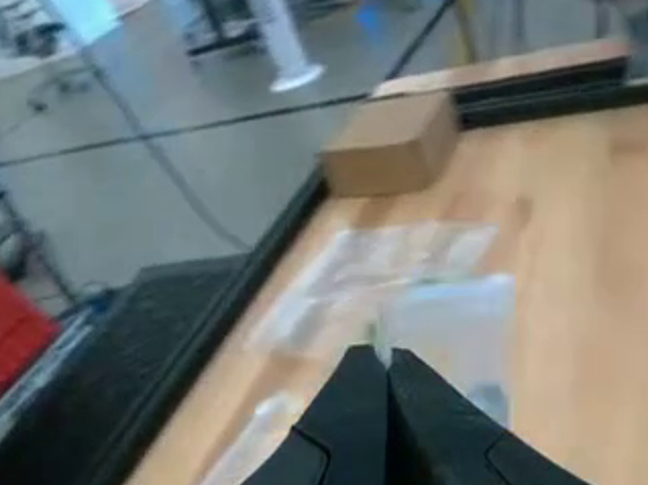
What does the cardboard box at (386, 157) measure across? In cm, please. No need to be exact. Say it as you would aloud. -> fourteen centimetres
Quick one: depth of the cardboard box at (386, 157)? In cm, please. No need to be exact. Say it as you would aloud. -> sixty-one centimetres
